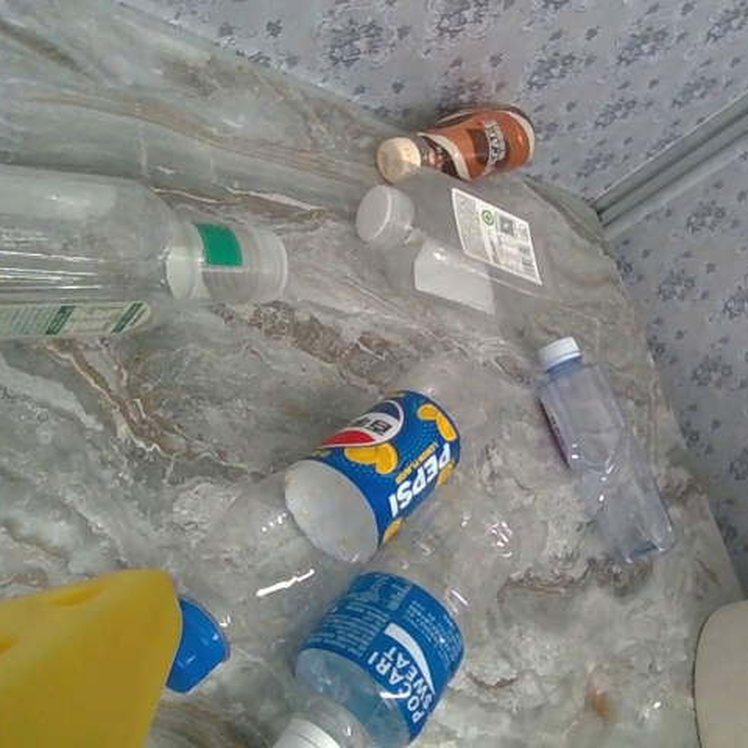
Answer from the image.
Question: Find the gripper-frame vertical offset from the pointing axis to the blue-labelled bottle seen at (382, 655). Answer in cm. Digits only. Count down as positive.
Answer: 13.8

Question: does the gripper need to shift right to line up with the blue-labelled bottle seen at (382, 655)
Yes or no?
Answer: No.

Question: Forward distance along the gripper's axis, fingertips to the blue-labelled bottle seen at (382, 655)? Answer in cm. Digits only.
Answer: 10.5

